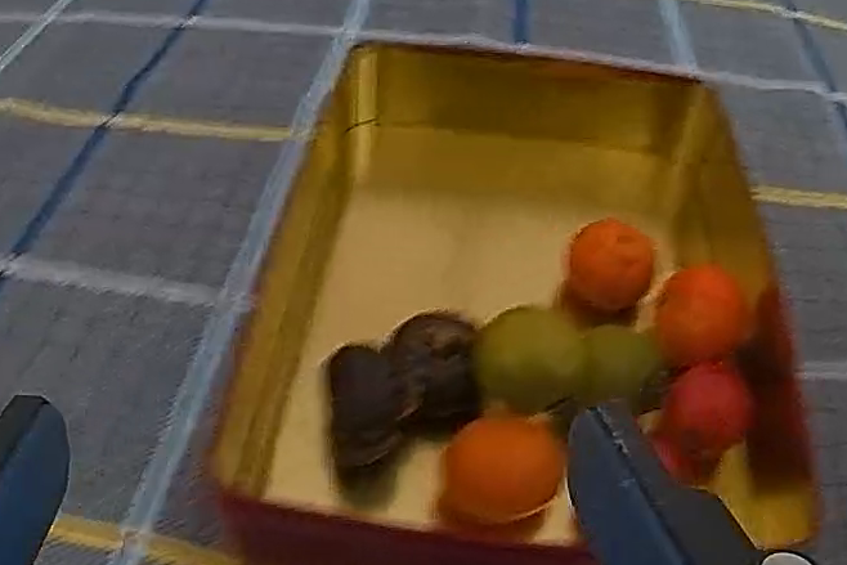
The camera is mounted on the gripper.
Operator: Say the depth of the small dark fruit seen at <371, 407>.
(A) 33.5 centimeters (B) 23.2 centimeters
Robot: (B) 23.2 centimeters
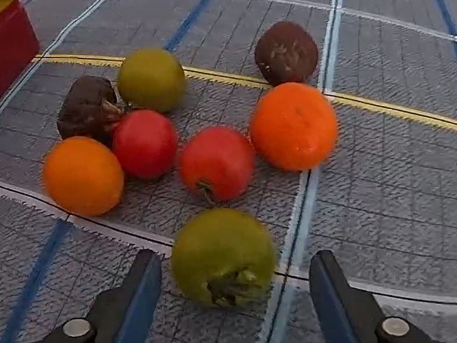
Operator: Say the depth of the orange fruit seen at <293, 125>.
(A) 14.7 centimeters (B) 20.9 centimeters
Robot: (A) 14.7 centimeters
